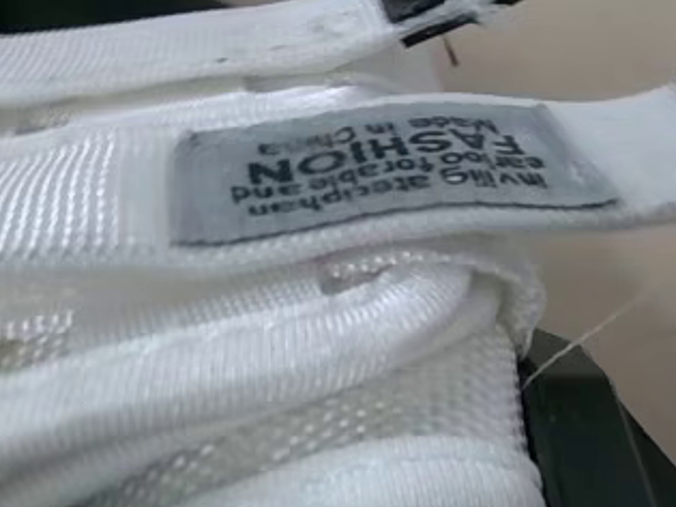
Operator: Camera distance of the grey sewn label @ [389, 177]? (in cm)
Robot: It's about 7.0 centimeters away.
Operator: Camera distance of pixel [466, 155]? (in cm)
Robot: It's about 7.3 centimeters away.
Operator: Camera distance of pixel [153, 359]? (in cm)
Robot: It's about 6.2 centimeters away.
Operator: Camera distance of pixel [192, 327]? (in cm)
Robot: It's about 6.3 centimeters away.
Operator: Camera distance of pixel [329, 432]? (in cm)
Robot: It's about 6.2 centimeters away.
